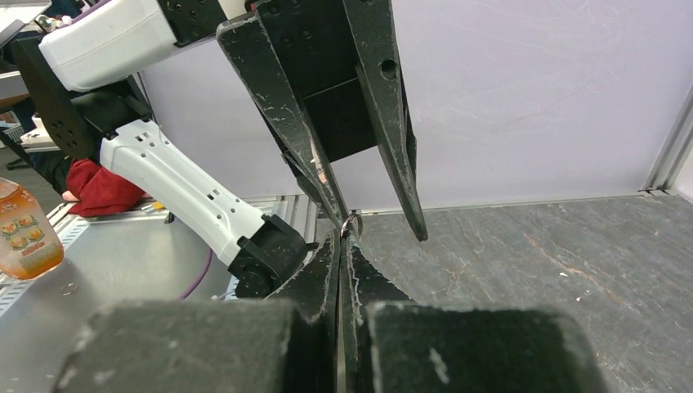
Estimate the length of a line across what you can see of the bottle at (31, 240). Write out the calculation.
True size ≈ 13.9 cm
Opposite edges: (31, 195), (31, 278)
Size in pixels = 278 - 195 = 83 px
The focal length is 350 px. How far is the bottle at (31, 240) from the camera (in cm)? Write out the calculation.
Distance = focal length × true size / size in pixels = 350 × 13.9 / 83 = 58.6 cm
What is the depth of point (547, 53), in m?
0.605
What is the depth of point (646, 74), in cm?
62.3
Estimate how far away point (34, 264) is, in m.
0.567
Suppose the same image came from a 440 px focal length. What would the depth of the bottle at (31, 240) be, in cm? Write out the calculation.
Distance = focal length × true size / size in pixels = 440 × 13.9 / 83 = 73.7 cm
